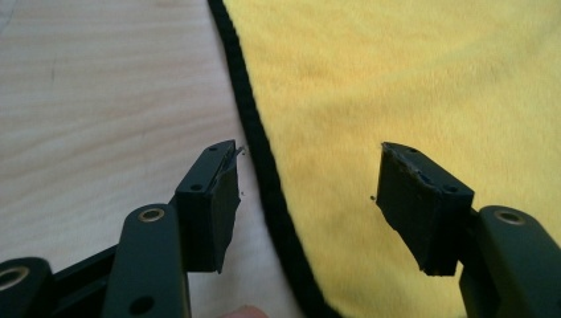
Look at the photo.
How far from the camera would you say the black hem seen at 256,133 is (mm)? 144 mm.
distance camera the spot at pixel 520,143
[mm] 157 mm.
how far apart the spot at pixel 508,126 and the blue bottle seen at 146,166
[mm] Not visible.
